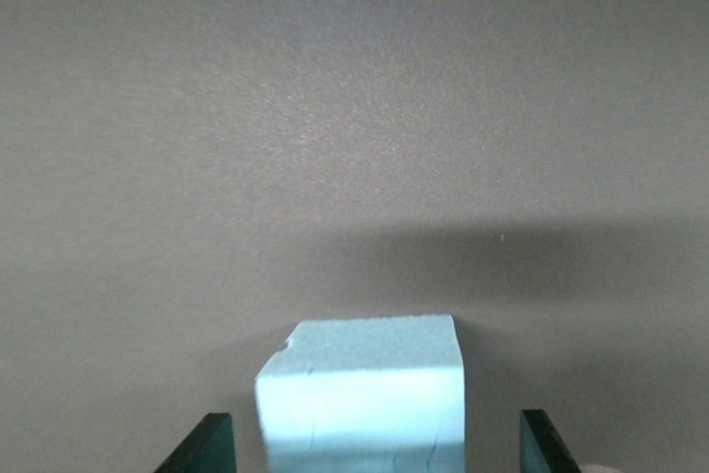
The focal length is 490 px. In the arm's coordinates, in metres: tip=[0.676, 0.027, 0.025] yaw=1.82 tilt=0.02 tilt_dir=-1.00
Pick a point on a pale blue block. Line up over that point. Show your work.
Pale blue block: pixel (362, 398)
Going straight down, the gripper lands at: (378, 443)
Gap right in the picture ~ -0.001 m
Gap up in the picture ~ 0.028 m
Picture right, in the arm's axes = (cos(yaw), sin(yaw)) = (cos(1.82), sin(1.82)) = (-0.247, 0.969)
Picture up, in the arm's axes = (-sin(yaw), cos(yaw)) = (-0.969, -0.247)
Move = gap right * picture right + gap up * picture up = -0.001 * (-0.247, 0.969) + 0.028 * (-0.969, -0.247) = (-0.027, -0.008) m
Target = tip + move = (0.676, 0.027) + (-0.027, -0.008) = (0.649, 0.019) m
Distance to move = sqrt((-0.027)**2 + (-0.008)**2) = 0.028 m
Lined up before moving (within 0.02 m)? 0.028 >= 0.02, so no
